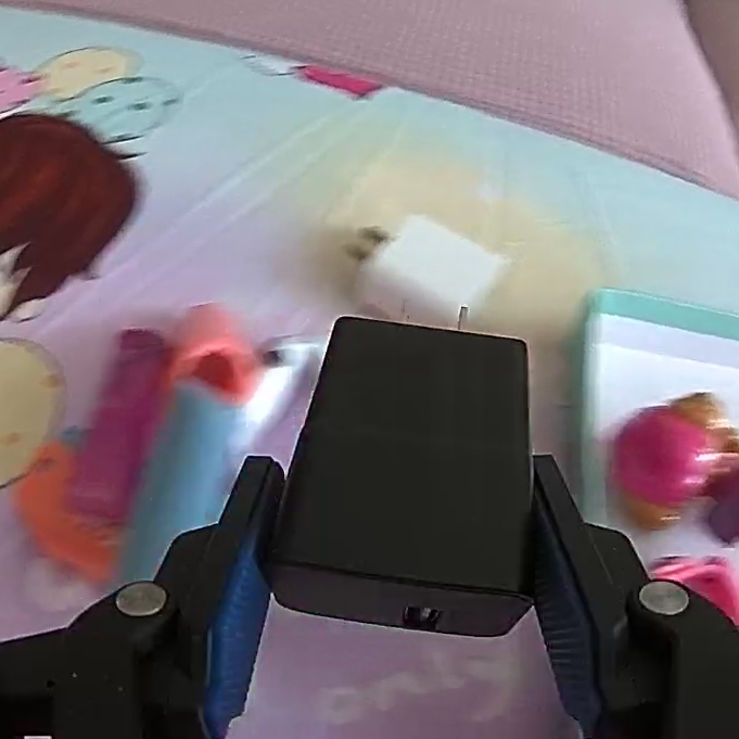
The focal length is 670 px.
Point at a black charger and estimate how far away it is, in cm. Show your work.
Location: (410, 475)
Edges: (292, 461), (532, 492)
Size in pixels = √((532 - 292)² + (492 - 461)²) = 242 px
Physical size ≈ 4.0 cm
Distance = focal length · physical size / size in pixels = 670 · 4.0 / 242 = 11.1 cm
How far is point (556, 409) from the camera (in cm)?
24.9
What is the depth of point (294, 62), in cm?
39.2
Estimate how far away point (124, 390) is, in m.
0.20
